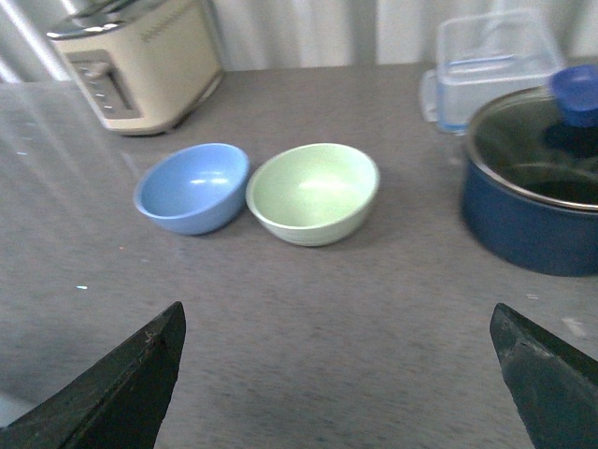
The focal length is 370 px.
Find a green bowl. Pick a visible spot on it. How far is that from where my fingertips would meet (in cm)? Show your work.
Where the fingertips would meet: pixel (328, 312), depth ≈ 10.0 cm
Green bowl: pixel (313, 192), depth ≈ 42.3 cm
Ahead = object depth − fingertip depth = 42.3 − 10.0 = 32.3 cm
Right of the fingertips ≈ 0.8 cm
Down from the fingertips ≈ -6.4 cm
Total distance = √(ahead² + right² + down²) = √(32.3² + 0.8² + (-6.4)²) = 32.9 cm
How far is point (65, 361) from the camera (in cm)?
36.2
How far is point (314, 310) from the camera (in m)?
0.346
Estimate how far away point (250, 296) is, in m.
0.377
